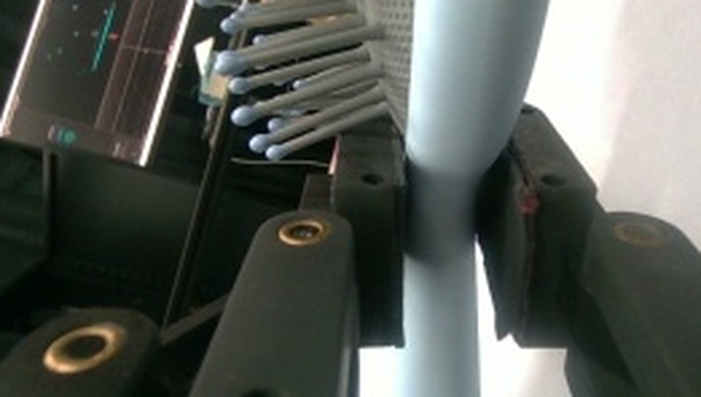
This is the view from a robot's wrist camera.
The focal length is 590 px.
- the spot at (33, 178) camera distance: 194 centimetres
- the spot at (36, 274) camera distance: 181 centimetres
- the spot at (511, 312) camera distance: 9 centimetres
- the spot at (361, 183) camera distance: 9 centimetres
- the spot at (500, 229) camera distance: 9 centimetres
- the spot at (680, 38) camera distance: 13 centimetres
